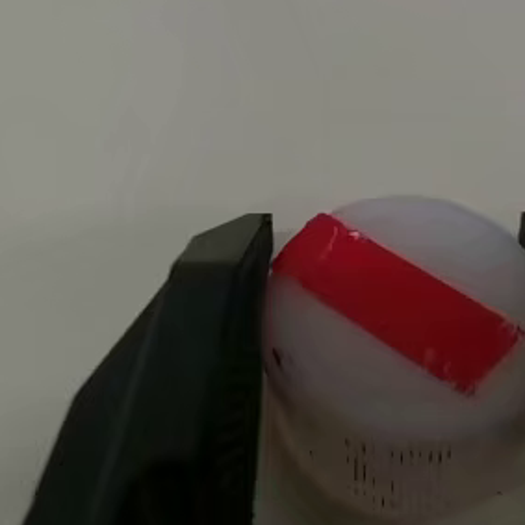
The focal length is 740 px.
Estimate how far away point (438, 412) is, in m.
0.077
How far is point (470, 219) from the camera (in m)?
0.091
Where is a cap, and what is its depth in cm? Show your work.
Location: (403, 351)
Edge pixels: (409, 197), (409, 514)
Size in the image = 514 - 197 = 317 px
True size ~ 3.7 cm
Distance from the camera = focal length * true size / size in the image = 740 * 3.7 / 317 = 8.6 cm
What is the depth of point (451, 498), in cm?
8.3
